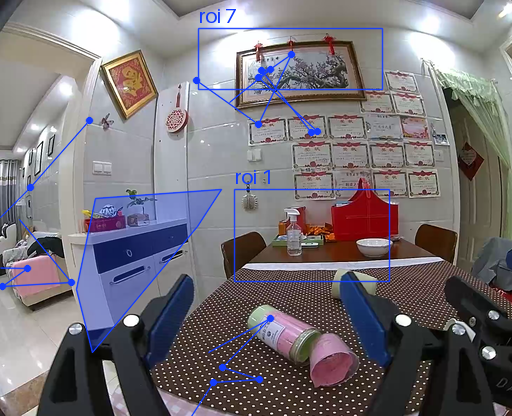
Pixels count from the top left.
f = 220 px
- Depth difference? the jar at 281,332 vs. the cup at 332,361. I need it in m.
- 0.06 m
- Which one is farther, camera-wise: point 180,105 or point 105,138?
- Point 180,105
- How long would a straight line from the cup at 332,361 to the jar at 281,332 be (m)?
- 0.10 m
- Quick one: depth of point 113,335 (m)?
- 0.06 m
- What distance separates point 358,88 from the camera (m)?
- 1.29 m
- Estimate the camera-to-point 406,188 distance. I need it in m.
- 1.25 m
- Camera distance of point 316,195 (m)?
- 1.43 m
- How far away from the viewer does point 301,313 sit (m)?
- 0.45 m
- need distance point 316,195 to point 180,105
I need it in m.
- 1.36 m
